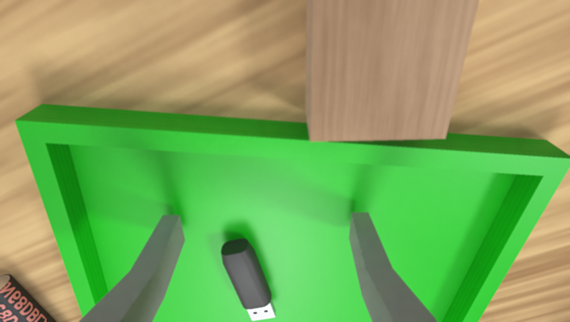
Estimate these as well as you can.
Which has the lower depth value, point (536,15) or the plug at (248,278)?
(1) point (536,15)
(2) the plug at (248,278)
(1)
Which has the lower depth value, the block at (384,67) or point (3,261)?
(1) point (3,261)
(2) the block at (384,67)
(2)
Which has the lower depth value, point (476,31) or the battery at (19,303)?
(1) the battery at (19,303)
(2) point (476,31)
(2)
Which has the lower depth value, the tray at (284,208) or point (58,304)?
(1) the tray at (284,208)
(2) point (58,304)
(1)
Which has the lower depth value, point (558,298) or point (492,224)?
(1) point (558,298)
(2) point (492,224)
(2)
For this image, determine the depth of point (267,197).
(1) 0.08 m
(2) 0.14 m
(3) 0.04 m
(2)
